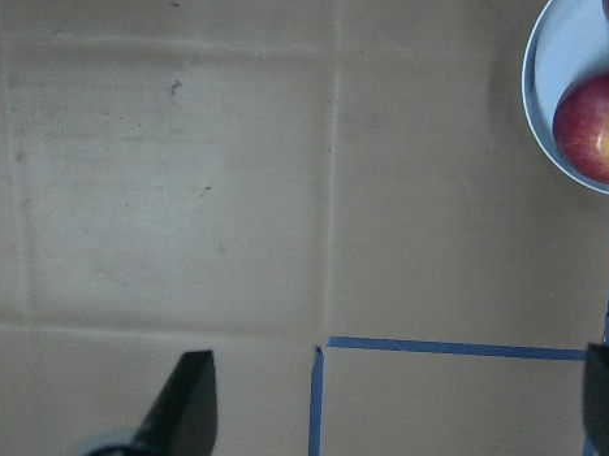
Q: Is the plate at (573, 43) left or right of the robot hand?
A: Easy: right.
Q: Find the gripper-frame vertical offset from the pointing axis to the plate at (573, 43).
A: Shift 103 millimetres up.
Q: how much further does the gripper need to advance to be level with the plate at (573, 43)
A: 287 millimetres more.
